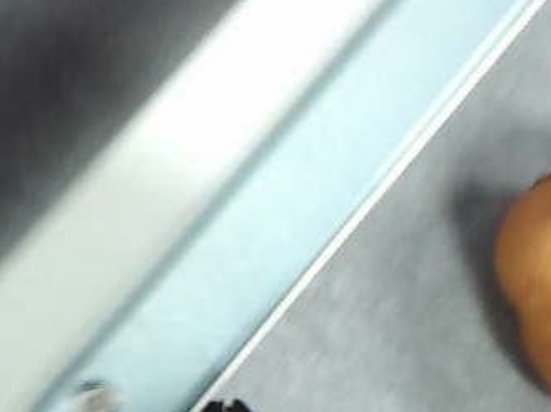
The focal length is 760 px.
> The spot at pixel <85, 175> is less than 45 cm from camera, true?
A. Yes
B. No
A. Yes
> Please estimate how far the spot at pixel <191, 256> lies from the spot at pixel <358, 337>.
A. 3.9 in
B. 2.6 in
A. 3.9 in
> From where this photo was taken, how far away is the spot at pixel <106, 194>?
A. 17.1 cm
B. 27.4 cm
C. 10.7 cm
A. 17.1 cm
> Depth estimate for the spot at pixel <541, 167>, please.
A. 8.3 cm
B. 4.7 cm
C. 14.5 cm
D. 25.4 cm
D. 25.4 cm
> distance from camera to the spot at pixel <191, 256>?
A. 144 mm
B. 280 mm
A. 144 mm
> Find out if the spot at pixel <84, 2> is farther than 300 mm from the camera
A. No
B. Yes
A. No
